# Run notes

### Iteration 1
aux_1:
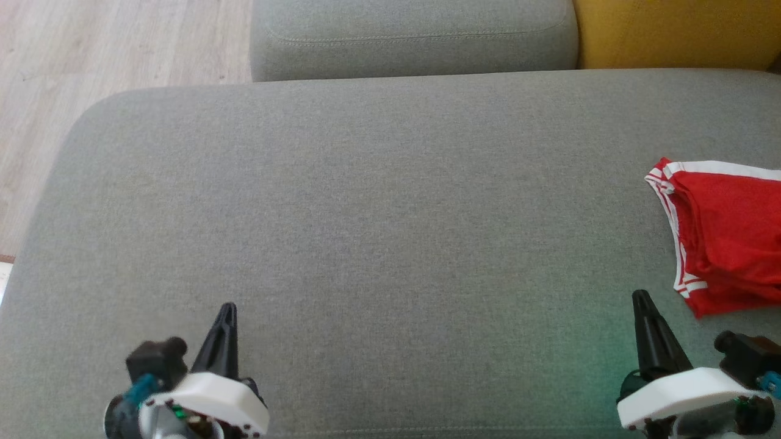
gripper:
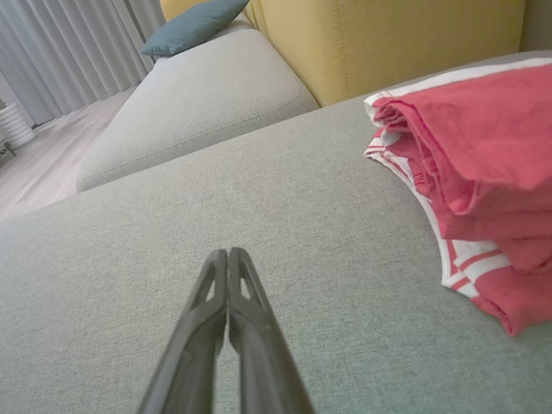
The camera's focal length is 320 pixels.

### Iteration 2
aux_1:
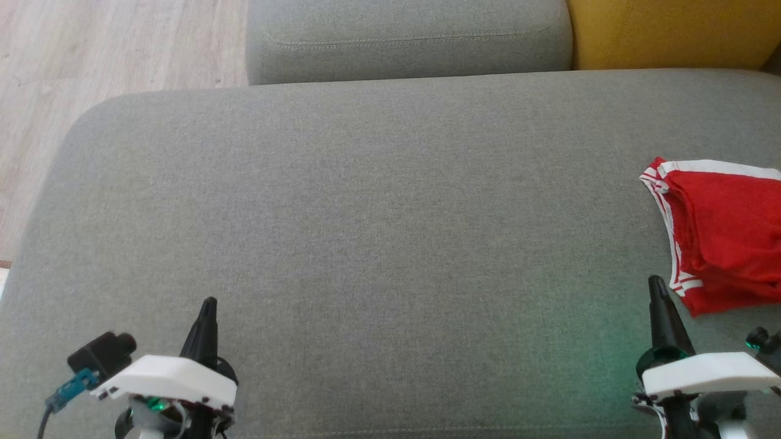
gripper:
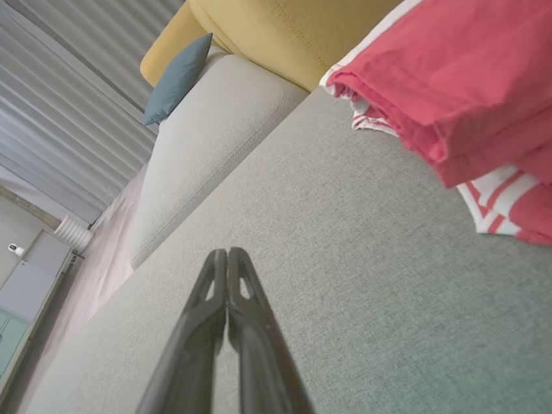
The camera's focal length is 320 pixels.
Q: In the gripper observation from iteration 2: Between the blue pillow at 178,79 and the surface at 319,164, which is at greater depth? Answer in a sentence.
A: The blue pillow at 178,79 is the more distant one.
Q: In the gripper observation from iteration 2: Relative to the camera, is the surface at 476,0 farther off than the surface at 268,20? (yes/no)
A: No
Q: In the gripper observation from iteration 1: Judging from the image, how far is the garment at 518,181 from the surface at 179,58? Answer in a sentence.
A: The distance is about 145.5 cm.
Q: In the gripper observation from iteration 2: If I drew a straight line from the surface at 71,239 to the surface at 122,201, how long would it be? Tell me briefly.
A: Roughly 67.4 cm in a straight line.
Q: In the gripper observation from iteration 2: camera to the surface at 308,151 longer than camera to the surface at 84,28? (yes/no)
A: No
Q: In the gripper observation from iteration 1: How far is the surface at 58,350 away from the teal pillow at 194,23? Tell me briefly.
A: 168.8 cm
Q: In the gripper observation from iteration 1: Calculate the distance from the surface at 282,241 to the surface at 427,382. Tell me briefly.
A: Just about 12.7 cm.
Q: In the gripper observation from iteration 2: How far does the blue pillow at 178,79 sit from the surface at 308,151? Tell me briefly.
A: Around 151.4 cm, point to point.
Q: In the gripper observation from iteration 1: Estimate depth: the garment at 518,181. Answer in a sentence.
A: It's about 15.1 cm away.
